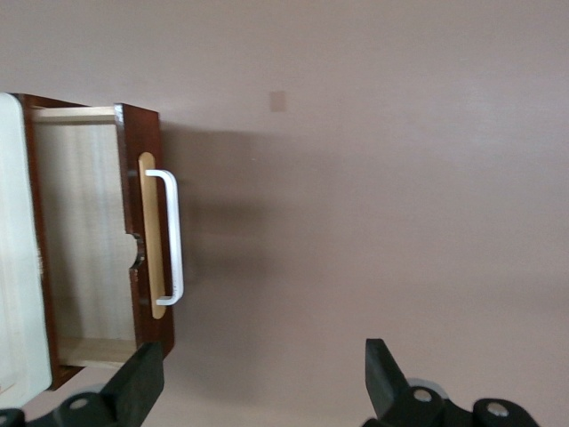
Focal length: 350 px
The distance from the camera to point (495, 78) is 17.7 in.
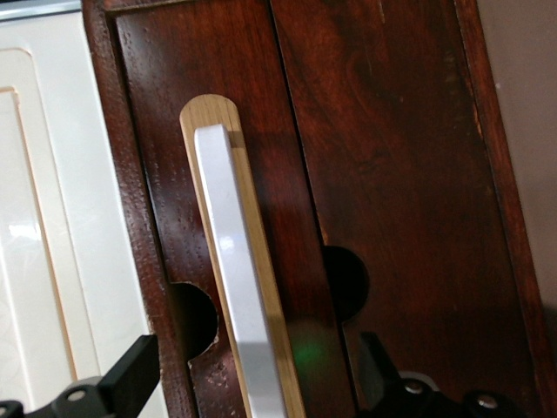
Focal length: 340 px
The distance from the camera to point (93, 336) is 6.7 in.
